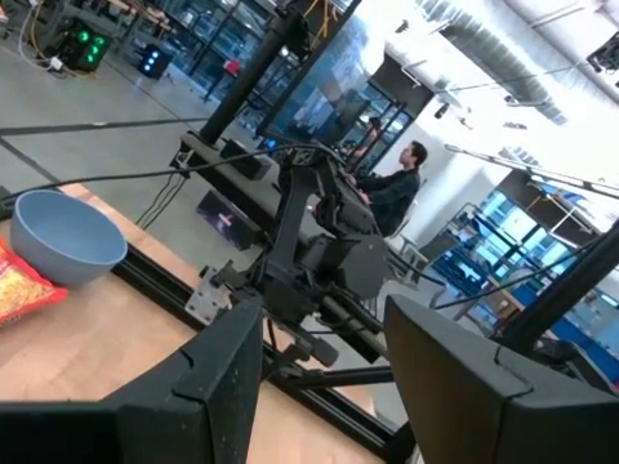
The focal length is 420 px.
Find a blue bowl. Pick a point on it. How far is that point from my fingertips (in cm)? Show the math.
Where the fingertips would meet: pixel (320, 309), depth ≈ 11.0 cm
Blue bowl: pixel (67, 240), depth ≈ 59.3 cm
Forward = object depth − fingertip depth = 59.3 − 11.0 = 48.3 cm
Right of the fingertips ≈ -31.6 cm
Down from the fingertips ≈ -1.3 cm
Straight-line distance = √(forward² + right² + down²) = √(48.3² + (-31.6)² + (-1.3)²) = 57.7 cm
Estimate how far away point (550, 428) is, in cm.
5.0
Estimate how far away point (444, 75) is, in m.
4.680
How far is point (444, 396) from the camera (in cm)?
7.5
